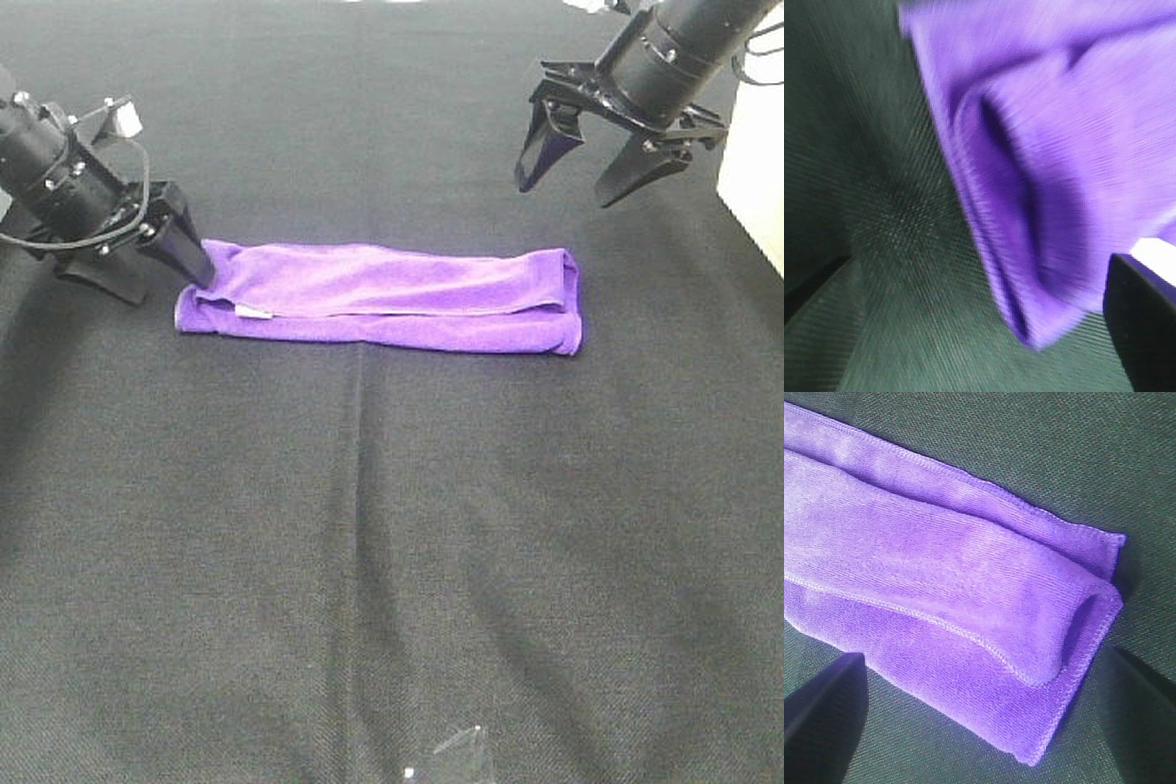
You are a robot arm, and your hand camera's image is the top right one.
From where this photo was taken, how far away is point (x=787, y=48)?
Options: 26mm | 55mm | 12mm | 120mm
120mm

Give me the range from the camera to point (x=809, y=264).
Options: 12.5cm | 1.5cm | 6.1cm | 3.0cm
12.5cm

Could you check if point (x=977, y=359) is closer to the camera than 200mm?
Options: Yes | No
Yes

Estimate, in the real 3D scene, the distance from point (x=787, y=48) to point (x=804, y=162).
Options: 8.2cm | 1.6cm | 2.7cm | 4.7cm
2.7cm

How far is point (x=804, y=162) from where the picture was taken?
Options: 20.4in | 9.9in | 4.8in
4.8in

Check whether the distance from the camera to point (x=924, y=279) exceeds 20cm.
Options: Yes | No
No

